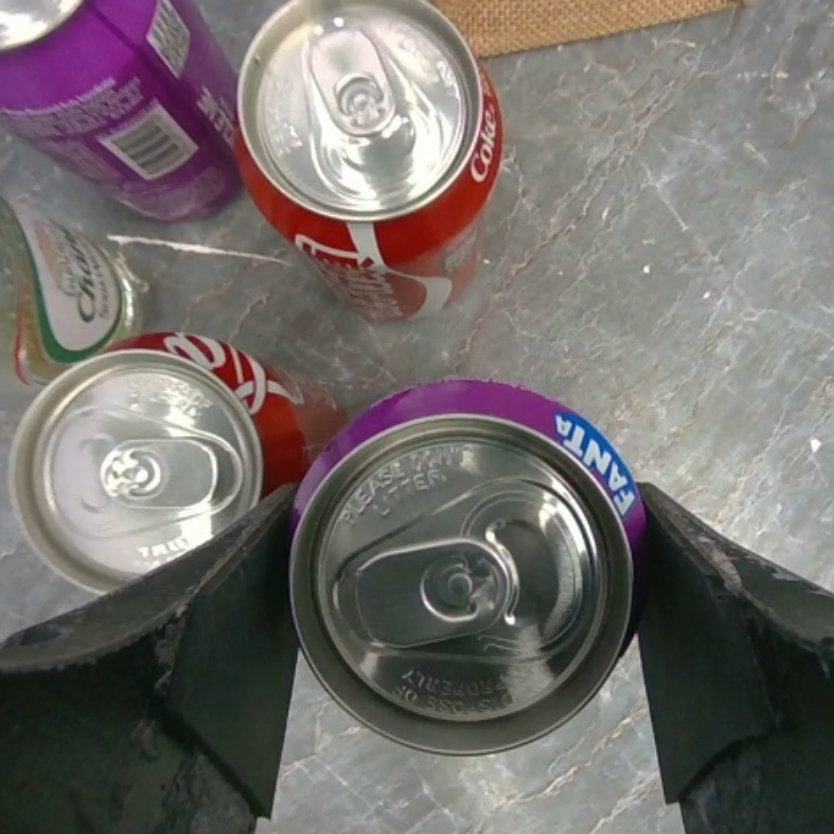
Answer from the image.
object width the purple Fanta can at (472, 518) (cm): 5.5
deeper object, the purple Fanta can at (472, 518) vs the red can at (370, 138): red can
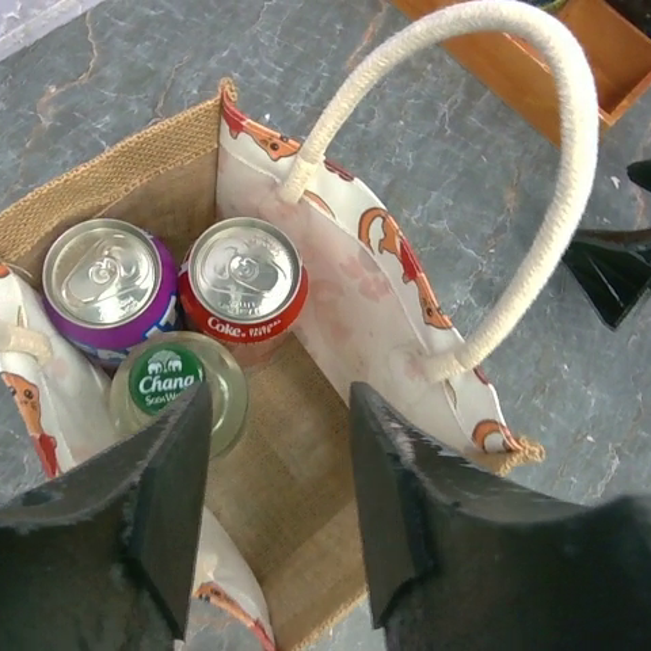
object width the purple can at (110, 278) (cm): 6.3
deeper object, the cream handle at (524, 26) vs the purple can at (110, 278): purple can
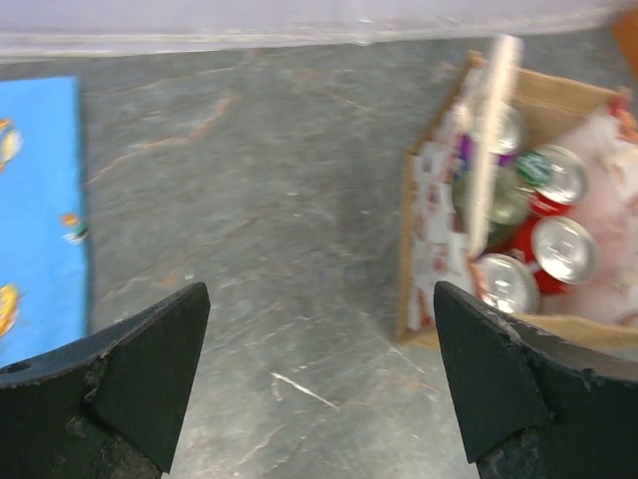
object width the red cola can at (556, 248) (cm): 6.2
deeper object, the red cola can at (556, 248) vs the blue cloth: blue cloth
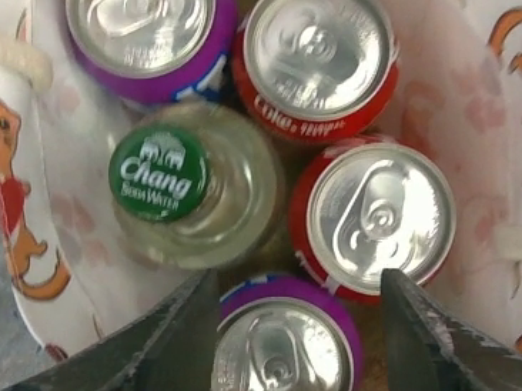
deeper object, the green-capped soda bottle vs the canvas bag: canvas bag
